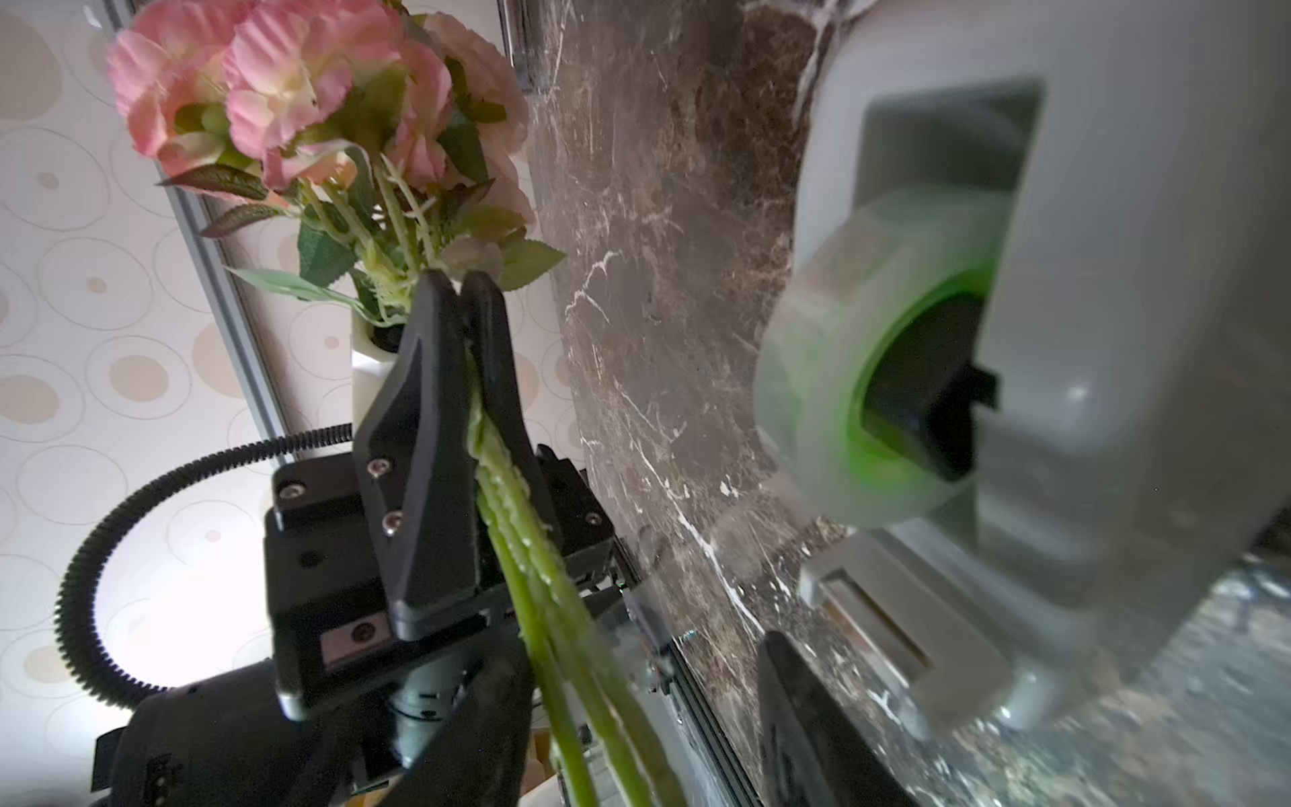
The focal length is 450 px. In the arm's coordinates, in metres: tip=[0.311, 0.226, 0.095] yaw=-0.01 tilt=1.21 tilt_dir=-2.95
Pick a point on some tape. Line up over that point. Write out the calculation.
Tape: at (1047, 348)
Spot straight below the gripper: (812, 590)
Error right in the picture ≈ 0.018 m
Error up in the picture ≈ 0.073 m
Picture right, in the arm's axes = (cos(yaw), sin(yaw)) = (cos(-0.01), sin(-0.01)) = (1.000, -0.010)
Picture up, in the arm's axes = (-sin(yaw), cos(yaw)) = (0.010, 1.000)
Move = error right × picture right + error up × picture up = 0.018 × (1.000, -0.010) + 0.073 × (0.010, 1.000) = (0.019, 0.073) m
Goal = tip + move = (0.311, 0.226) + (0.019, 0.073) = (0.330, 0.299) m
Distance to move = √(0.019² + 0.073²) = 0.075 m
Lined up to begin with (within 0.02 m)? 0.075 ≥ 0.02, so no
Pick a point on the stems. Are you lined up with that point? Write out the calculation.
Stems: at (606, 699)
Spot straight below the gripper: (812, 590)
Error right in the picture ≈ 0.005 m (measured parallel to the ground, though from here the point appears left of the landing spot)
Error up in the picture ≈ 0.001 m
Picture right, in the arm's axes = (cos(yaw), sin(yaw)) = (cos(-0.01), sin(-0.01)) = (1.000, -0.010)
Picture up, in the arm's axes = (-sin(yaw), cos(yaw)) = (0.010, 1.000)
Move = error right × picture right + error up × picture up = 0.005 × (1.000, -0.010) + 0.001 × (0.010, 1.000) = (0.005, 0.001) m
Goal = tip + move = (0.311, 0.226) + (0.005, 0.001) = (0.316, 0.227) m
Distance to move = √(0.005² + 0.001²) = 0.005 m
Lined up (within 0.02 m)? 0.005 < 0.02, so yes
